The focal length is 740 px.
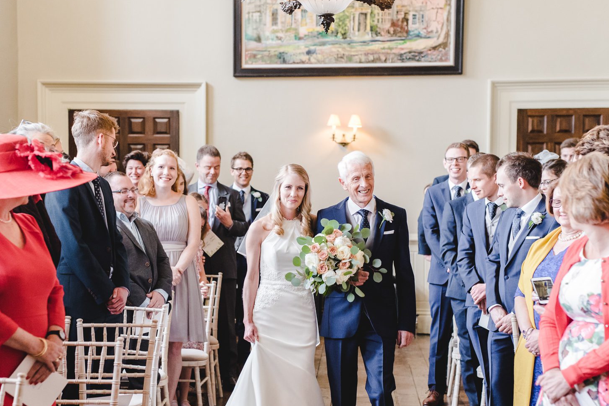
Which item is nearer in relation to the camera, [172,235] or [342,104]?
[172,235]

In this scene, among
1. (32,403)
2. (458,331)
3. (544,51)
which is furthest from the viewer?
(544,51)

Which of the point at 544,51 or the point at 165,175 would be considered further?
the point at 544,51

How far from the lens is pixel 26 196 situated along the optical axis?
2.42 m

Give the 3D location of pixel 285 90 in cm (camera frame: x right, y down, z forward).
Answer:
(-21, -125, 833)

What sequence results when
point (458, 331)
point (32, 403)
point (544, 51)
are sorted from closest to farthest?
point (32, 403), point (458, 331), point (544, 51)

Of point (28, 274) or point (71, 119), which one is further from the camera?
point (71, 119)

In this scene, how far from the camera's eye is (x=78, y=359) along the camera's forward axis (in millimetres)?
3112

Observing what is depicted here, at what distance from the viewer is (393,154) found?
27.3ft

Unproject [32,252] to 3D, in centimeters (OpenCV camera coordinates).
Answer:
(-93, 17, 248)

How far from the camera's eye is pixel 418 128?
8.28m

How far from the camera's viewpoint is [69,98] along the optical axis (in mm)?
8302

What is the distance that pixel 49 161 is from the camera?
102 inches

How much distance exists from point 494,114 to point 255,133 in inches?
103

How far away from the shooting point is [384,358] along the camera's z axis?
11.9 feet

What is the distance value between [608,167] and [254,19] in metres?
6.40

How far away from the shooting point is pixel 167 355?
4.28 meters

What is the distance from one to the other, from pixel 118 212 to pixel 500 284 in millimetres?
2252

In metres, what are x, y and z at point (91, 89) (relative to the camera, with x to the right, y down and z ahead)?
(-2.41, -1.29, 8.31)

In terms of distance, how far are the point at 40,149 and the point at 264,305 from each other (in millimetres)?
1557

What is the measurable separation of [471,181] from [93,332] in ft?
8.23

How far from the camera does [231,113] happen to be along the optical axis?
833 cm

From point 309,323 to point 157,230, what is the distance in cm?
163
